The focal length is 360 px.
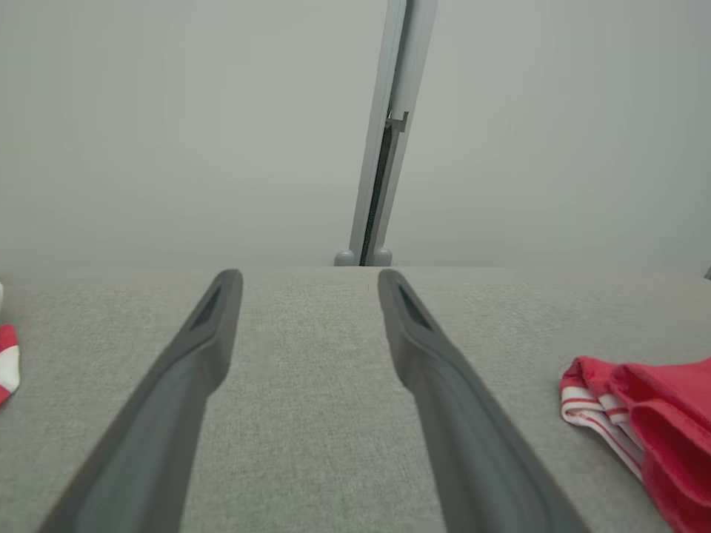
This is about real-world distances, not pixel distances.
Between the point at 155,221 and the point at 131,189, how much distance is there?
63mm

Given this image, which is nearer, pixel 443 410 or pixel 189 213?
pixel 443 410

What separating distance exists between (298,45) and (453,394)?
59.3cm

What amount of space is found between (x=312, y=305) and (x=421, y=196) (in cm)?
46.4

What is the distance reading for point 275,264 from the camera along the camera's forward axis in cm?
67.5

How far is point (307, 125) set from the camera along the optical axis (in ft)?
1.913

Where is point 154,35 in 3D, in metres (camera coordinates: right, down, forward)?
(-0.281, -0.325, 0.474)

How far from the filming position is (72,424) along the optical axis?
168 millimetres

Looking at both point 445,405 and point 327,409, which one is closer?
point 445,405

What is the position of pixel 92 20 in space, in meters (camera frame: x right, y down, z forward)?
(-0.356, -0.337, 0.445)

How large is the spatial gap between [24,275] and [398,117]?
57.7 centimetres

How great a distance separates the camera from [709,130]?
31.30 inches

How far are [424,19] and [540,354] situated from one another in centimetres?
54.1

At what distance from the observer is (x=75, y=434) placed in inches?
6.43

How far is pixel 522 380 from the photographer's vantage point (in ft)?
0.831

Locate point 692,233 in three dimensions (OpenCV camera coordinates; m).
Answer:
(0.845, -0.082, 0.928)

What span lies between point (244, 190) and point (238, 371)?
0.445 meters

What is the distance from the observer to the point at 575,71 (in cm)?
66.5

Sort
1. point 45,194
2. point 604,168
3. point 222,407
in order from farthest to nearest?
point 604,168, point 45,194, point 222,407

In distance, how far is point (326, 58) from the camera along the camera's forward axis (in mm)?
549

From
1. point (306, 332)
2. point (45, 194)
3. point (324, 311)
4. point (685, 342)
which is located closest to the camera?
point (306, 332)

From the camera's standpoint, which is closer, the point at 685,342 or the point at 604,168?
the point at 685,342

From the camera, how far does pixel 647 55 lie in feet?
2.239
